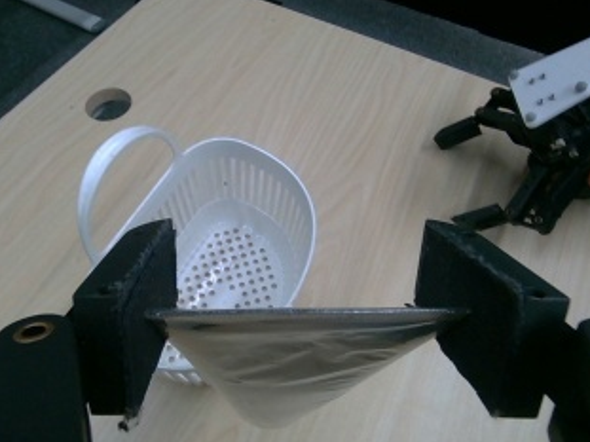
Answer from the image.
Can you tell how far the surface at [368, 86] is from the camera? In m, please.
approx. 0.477 metres
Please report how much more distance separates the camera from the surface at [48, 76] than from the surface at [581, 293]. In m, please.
approx. 0.971 metres
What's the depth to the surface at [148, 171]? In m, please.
approx. 0.394 metres
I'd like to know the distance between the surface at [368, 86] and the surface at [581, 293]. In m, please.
approx. 0.289 metres
